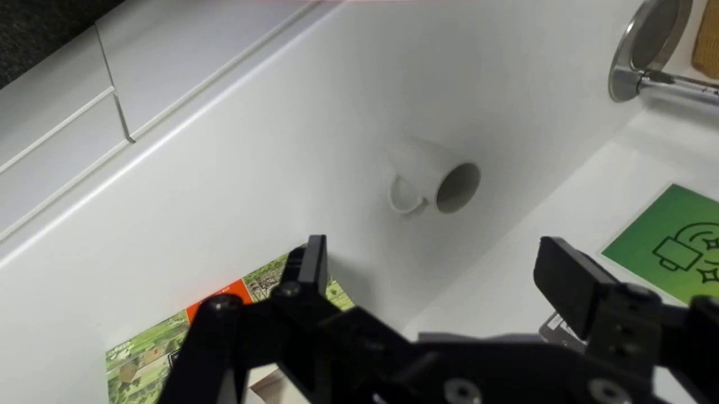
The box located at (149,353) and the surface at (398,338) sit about 0.409 m from each other.
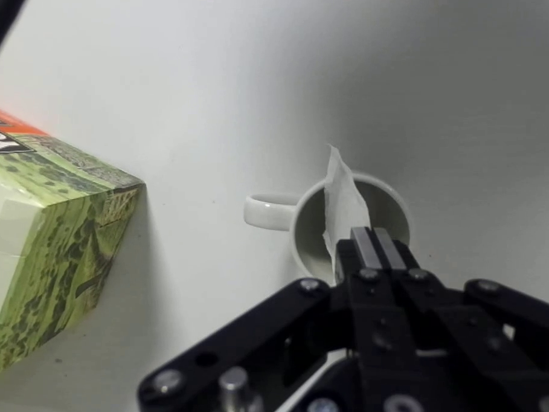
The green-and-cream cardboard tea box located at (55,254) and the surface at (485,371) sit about 0.276 m from each other.
